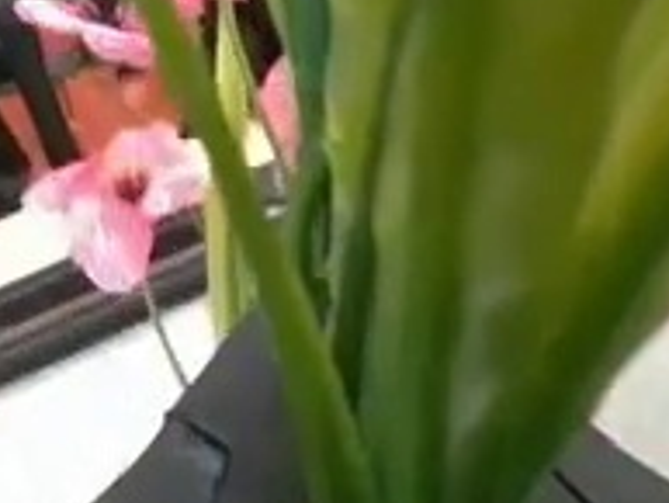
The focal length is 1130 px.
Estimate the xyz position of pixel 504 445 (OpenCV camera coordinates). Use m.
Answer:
(0.011, 0.012, 0.074)

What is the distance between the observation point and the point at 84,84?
6.645ft

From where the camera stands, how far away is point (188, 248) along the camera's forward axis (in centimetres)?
69.1

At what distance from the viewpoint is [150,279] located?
2.201 ft

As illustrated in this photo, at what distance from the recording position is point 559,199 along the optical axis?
2.63 inches

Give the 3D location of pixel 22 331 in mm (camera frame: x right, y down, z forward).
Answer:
(-185, 46, 653)

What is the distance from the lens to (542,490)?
6.9cm

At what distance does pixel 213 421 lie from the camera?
7.5 cm

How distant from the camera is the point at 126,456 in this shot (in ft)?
1.877

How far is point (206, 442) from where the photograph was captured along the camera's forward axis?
0.072 meters

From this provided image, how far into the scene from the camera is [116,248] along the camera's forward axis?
182 mm

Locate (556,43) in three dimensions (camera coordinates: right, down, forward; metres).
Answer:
(0.012, -0.012, 0.063)
